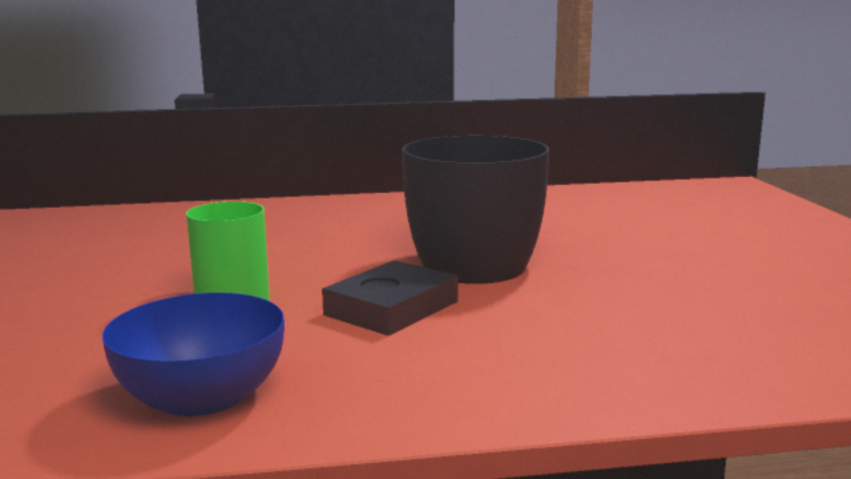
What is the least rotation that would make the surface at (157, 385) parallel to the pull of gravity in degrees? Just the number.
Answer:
14
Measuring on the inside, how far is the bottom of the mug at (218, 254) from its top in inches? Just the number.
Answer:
5
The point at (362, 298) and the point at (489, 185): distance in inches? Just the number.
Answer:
9
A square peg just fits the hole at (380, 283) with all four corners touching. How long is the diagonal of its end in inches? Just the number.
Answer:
2
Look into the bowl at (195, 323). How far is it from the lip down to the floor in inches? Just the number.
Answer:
3
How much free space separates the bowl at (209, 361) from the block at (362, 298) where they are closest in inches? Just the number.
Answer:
5
